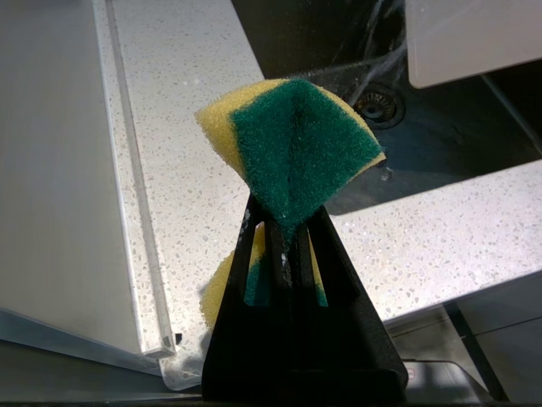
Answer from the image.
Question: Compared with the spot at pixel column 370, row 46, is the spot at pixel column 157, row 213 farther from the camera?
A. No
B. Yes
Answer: A

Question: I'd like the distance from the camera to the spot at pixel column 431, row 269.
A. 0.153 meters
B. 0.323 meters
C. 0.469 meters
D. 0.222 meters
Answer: B

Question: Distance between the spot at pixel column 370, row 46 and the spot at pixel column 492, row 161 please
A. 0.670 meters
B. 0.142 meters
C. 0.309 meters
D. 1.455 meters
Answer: C

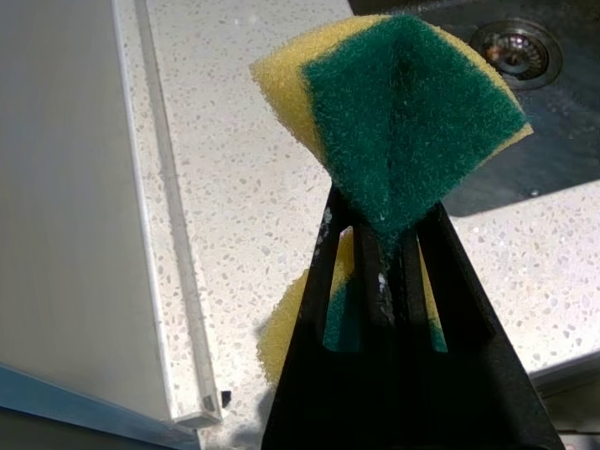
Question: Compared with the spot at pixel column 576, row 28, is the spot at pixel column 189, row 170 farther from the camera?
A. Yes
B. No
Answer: B

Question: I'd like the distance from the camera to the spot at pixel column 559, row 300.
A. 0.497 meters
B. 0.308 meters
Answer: B

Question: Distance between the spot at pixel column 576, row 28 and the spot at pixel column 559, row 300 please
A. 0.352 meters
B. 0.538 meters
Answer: B

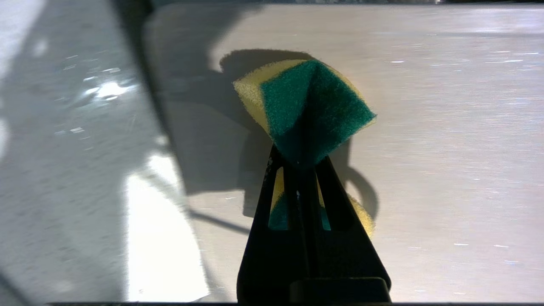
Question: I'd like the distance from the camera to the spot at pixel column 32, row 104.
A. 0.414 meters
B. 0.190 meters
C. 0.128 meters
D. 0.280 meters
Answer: B

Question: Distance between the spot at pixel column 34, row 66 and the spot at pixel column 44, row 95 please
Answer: 0.019 meters

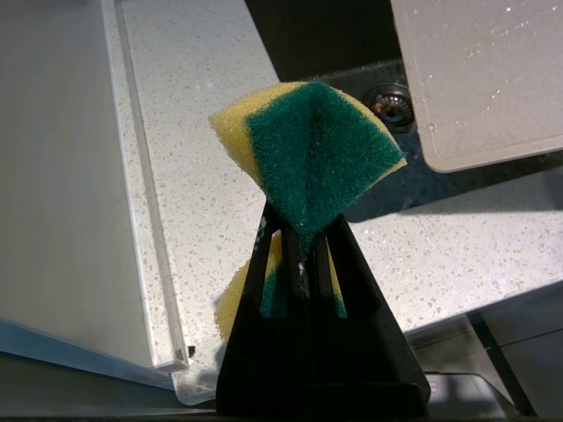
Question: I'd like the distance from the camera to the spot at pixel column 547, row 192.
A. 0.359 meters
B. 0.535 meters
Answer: A

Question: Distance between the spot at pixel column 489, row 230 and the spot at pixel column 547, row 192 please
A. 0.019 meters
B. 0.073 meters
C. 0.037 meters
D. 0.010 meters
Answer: B

